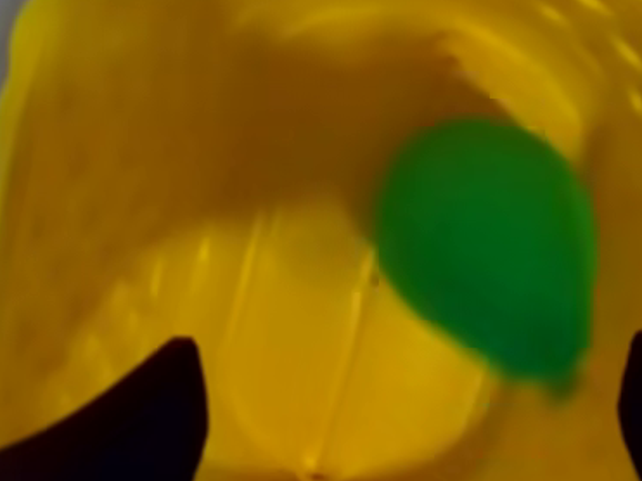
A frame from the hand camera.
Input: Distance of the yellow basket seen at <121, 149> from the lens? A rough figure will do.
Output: 166 mm.
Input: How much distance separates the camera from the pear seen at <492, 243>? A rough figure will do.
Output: 186 mm.
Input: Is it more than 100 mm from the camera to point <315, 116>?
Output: Yep.
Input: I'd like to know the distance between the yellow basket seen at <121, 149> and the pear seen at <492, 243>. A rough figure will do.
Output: 105 mm.
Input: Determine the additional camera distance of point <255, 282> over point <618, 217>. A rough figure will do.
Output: 30 mm.
